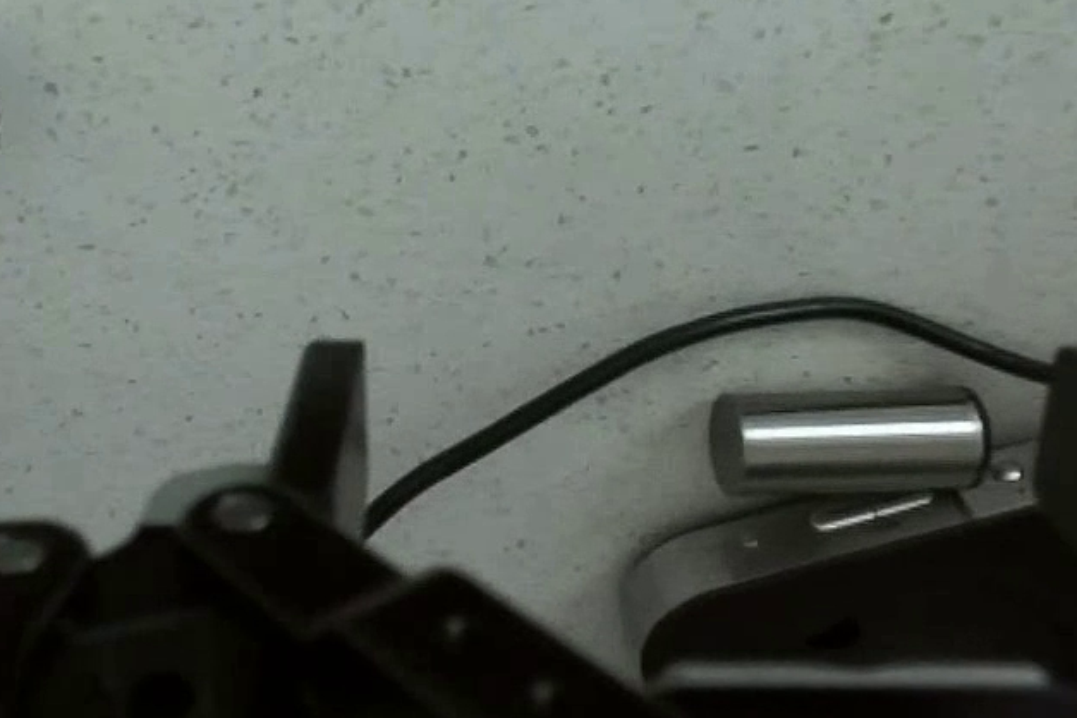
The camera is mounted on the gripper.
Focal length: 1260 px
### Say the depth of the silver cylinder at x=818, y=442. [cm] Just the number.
38.9

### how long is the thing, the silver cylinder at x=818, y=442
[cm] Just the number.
8.7

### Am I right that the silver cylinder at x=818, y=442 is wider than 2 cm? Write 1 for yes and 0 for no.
1

